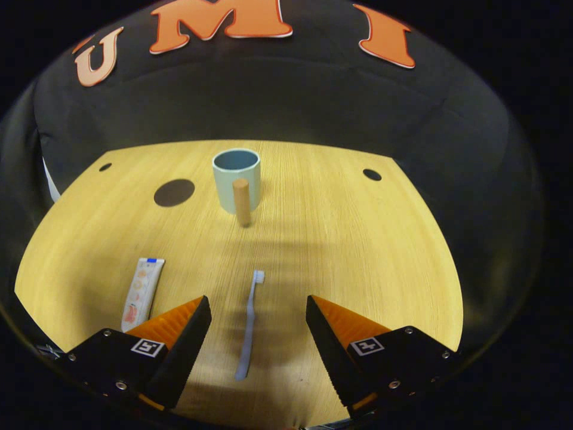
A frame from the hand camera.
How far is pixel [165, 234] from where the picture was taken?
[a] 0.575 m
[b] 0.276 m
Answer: b
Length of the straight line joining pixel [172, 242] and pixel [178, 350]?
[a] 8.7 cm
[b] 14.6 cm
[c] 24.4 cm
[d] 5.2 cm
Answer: c
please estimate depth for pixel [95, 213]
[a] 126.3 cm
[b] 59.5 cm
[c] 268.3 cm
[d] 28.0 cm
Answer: d
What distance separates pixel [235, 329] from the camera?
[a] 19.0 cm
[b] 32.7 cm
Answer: a
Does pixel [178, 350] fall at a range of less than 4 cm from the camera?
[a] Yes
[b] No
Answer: b
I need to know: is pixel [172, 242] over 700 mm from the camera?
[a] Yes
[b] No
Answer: b
